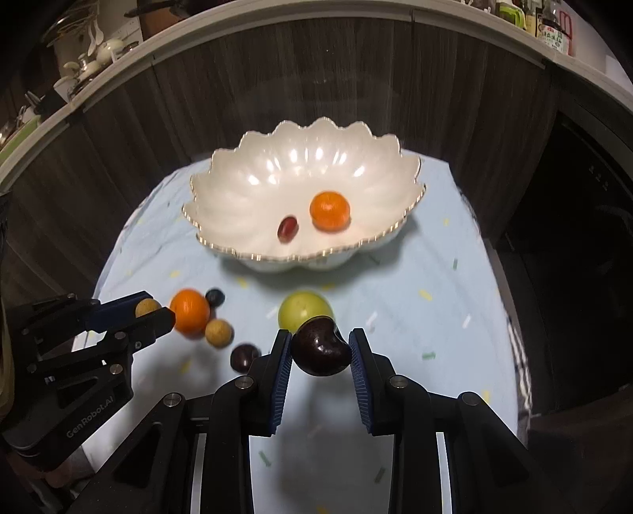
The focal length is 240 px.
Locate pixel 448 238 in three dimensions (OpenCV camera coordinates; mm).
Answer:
(154, -41, 263)

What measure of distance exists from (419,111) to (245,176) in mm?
419

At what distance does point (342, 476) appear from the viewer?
0.470ft

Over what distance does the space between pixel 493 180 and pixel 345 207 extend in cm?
58.9

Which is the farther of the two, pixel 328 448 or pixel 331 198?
pixel 331 198

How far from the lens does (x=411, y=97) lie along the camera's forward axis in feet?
1.345

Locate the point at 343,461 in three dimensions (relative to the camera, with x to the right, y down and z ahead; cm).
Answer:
(1.9, 15.0, 15.1)

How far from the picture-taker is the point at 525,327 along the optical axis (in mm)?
540

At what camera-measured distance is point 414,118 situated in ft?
1.484

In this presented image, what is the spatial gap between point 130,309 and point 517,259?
0.890 metres

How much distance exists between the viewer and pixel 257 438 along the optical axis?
0.167 m

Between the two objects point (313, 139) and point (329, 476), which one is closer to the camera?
point (329, 476)

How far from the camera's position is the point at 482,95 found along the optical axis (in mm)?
351

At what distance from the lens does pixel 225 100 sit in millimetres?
437

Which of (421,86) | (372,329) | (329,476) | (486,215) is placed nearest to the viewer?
(329,476)

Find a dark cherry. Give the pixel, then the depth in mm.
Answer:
(244, 356), 192 mm

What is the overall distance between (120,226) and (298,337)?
3.154 feet

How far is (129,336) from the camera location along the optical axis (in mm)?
105
